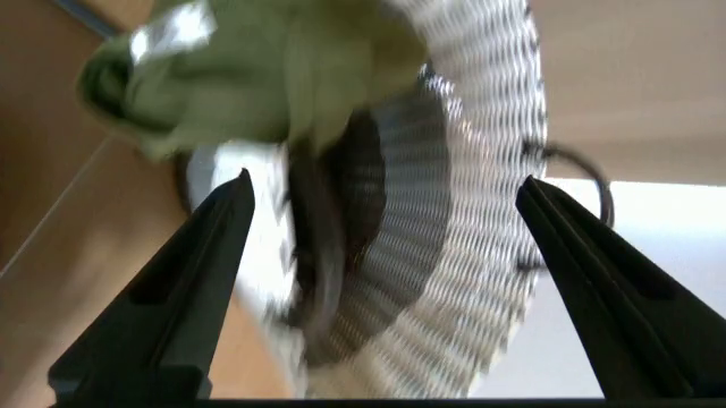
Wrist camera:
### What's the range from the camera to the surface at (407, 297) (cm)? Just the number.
52.6

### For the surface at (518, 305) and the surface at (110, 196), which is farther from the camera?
surface at (110, 196)

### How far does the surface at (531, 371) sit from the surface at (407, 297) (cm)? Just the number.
38.1

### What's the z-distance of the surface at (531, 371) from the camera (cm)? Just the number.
71.7

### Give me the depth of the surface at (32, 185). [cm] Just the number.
46.7

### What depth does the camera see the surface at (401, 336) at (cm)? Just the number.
48.7

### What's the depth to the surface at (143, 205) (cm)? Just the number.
53.6

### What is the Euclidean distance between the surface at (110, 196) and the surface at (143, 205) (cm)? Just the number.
4.3

